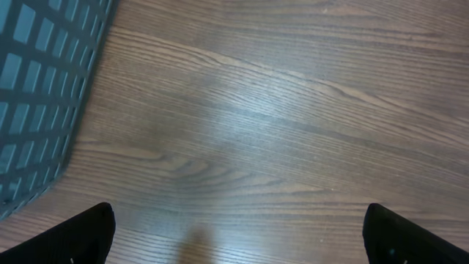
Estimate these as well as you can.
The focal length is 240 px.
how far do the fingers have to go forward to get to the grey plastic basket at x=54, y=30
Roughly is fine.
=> approximately 15 centimetres
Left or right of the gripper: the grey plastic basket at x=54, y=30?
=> left
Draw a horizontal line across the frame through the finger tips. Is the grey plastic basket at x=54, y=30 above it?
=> yes
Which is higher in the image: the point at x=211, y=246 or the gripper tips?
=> the gripper tips
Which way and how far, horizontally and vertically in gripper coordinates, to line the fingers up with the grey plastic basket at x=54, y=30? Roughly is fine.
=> 15 centimetres left / 6 centimetres up
